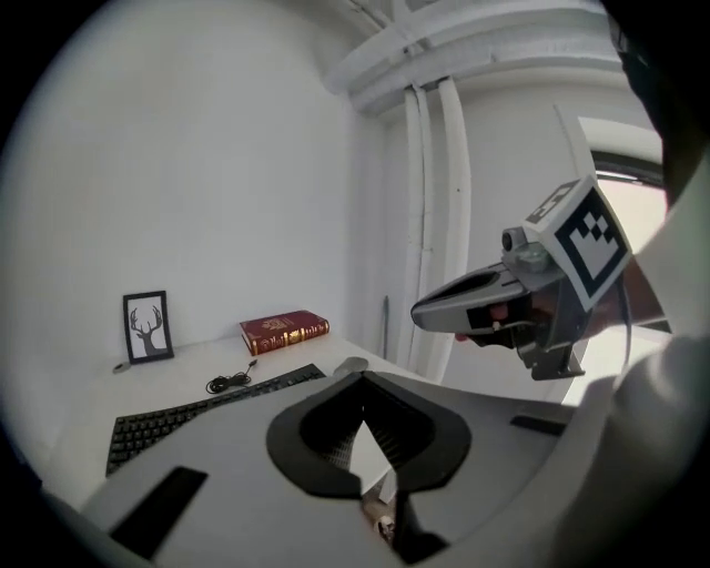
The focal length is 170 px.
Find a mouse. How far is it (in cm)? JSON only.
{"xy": [351, 363], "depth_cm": 39.6}
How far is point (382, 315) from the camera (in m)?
1.107
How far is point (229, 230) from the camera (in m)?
0.469
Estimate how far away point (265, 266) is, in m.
0.578
